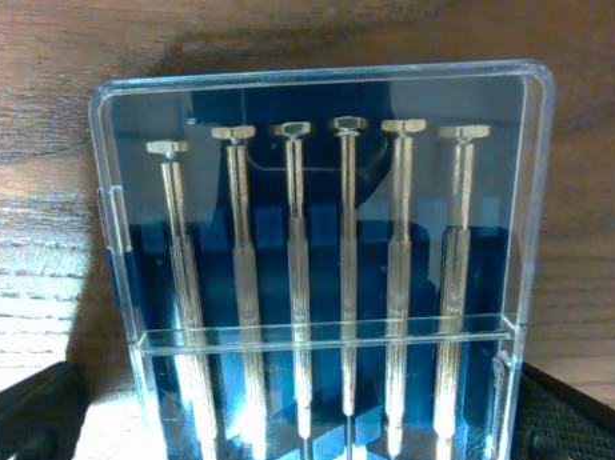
Query: How far are the fingers' ends from the screwdriver seen at (171, 148)?
Result: 5.8 cm.
